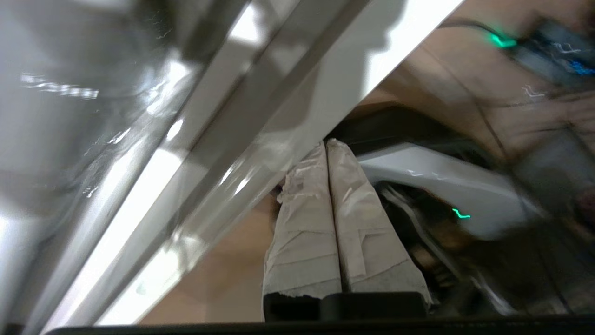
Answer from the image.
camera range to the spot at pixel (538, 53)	68 cm.
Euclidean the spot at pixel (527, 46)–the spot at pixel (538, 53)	3 cm.
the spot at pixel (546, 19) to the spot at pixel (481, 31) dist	13 cm.
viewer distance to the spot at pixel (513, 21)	64 cm.
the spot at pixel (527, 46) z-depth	68 cm.
